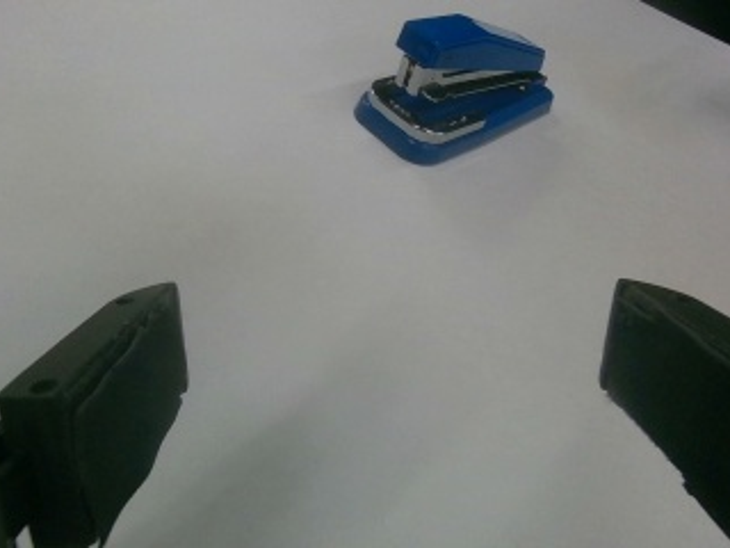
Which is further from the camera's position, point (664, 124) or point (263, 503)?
point (664, 124)

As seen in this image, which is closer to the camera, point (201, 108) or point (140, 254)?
point (140, 254)

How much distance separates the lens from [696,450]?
0.074 meters

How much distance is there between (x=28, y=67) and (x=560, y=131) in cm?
29.5

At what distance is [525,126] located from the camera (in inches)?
12.02

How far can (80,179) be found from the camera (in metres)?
0.193

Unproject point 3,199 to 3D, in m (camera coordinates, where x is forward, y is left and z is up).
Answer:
(0.178, 0.135, 0.028)

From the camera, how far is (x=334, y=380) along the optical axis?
0.163 meters

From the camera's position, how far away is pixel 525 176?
269 millimetres

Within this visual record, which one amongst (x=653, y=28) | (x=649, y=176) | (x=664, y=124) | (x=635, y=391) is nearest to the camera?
(x=635, y=391)

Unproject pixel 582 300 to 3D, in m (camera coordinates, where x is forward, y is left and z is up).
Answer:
(0.217, -0.094, -0.011)

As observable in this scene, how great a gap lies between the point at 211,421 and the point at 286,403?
0.92 inches

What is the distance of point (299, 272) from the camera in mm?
189

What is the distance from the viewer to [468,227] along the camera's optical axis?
0.756 ft

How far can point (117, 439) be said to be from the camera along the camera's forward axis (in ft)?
0.228

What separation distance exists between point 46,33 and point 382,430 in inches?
10.50

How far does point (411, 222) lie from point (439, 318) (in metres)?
0.052

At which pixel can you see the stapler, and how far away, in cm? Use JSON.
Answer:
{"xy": [455, 87], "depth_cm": 25.7}
